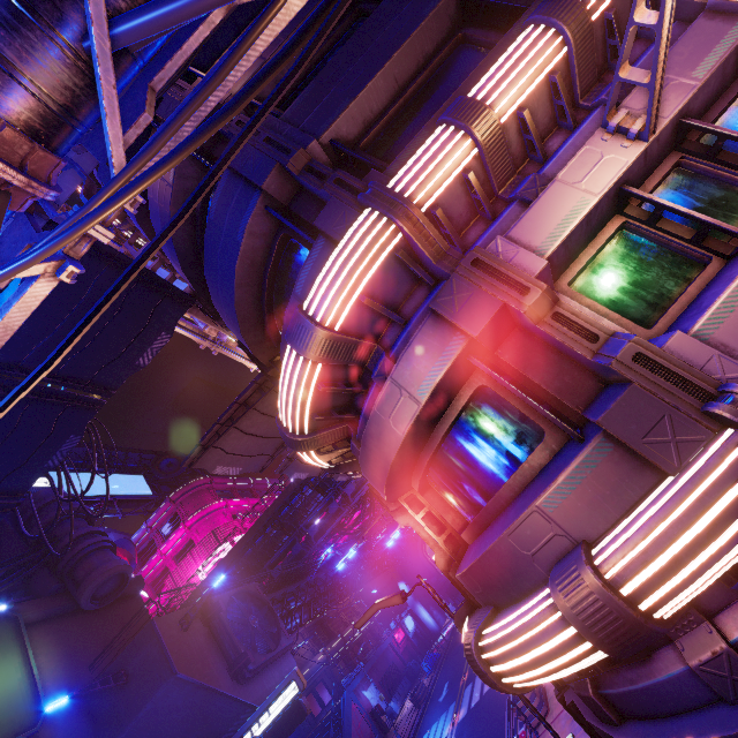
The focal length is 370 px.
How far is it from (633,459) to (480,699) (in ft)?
79.2

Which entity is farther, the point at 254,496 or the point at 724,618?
the point at 254,496

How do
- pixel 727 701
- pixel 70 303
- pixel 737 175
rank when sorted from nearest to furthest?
pixel 727 701, pixel 737 175, pixel 70 303

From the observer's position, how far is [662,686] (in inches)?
156

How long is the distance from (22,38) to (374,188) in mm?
3705

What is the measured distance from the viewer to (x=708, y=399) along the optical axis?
338 cm

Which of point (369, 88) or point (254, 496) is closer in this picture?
point (369, 88)

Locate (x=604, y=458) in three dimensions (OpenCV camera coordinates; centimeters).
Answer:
(239, 90, 374)

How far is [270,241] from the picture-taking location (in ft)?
23.6

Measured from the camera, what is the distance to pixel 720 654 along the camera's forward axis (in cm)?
351

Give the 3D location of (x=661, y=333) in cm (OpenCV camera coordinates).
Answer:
(352, -42, 445)

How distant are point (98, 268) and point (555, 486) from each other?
1079cm

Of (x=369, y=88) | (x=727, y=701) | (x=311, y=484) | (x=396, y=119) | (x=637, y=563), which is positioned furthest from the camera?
(x=311, y=484)

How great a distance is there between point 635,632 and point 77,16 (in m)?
7.47

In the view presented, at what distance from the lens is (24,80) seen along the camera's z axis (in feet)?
11.2

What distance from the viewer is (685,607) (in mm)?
3693

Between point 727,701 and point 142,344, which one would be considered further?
point 142,344

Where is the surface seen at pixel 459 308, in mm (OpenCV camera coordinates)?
(1102, -737, 4492)

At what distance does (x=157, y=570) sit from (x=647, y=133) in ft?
207

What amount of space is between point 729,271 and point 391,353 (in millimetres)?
4091

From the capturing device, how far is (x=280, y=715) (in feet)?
52.4

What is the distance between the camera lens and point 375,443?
5711mm

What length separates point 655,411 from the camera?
11.4ft
